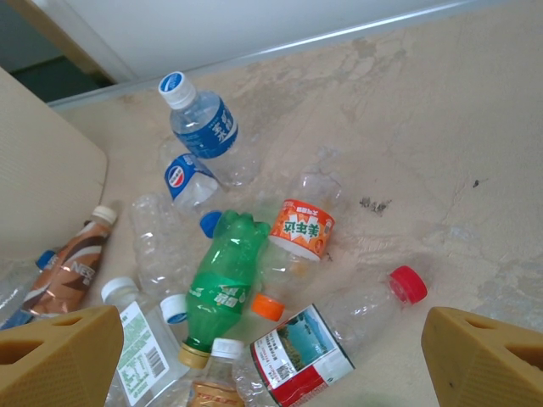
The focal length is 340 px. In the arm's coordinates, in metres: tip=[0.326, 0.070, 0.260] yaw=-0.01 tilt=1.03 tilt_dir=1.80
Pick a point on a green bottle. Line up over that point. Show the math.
Green bottle: pixel (222, 284)
Going straight down, the gripper lands at: (375, 368)
Error right in the image ≈ -0.128 m
Error up in the image ≈ 0.074 m
Image right, in the arm's axes = (cos(yaw), sin(yaw)) = (cos(-0.01), sin(-0.01)) = (1.000, -0.010)
Image up, in the arm's axes = (-sin(yaw), cos(yaw)) = (0.010, 1.000)
Move = error right · image right + error up · image up = -0.128 · (1.000, -0.010) + 0.074 · (0.010, 1.000) = (-0.127, 0.075) m
Goal = tip + move = (0.326, 0.070) + (-0.127, 0.075) = (0.199, 0.145) m
Distance to move = √((-0.127)² + 0.075²) = 0.147 m
Lined up to begin with (within 0.02 m)? 0.147 ≥ 0.02, so no
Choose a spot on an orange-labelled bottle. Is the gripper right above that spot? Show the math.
Orange-labelled bottle: pixel (303, 227)
Going straight down, the gripper lands at: (375, 368)
Error right in the image ≈ -0.042 m
Error up in the image ≈ 0.119 m
Image right, in the arm's axes = (cos(yaw), sin(yaw)) = (cos(-0.01), sin(-0.01)) = (1.000, -0.010)
Image up, in the arm's axes = (-sin(yaw), cos(yaw)) = (0.010, 1.000)
Move = error right · image right + error up · image up = -0.042 · (1.000, -0.010) + 0.119 · (0.010, 1.000) = (-0.041, 0.119) m
Goal = tip + move = (0.326, 0.070) + (-0.041, 0.119) = (0.285, 0.189) m
Distance to move = √((-0.041)² + 0.119²) = 0.126 m
Lined up (within 0.02 m)? 0.126 ≥ 0.02, so no
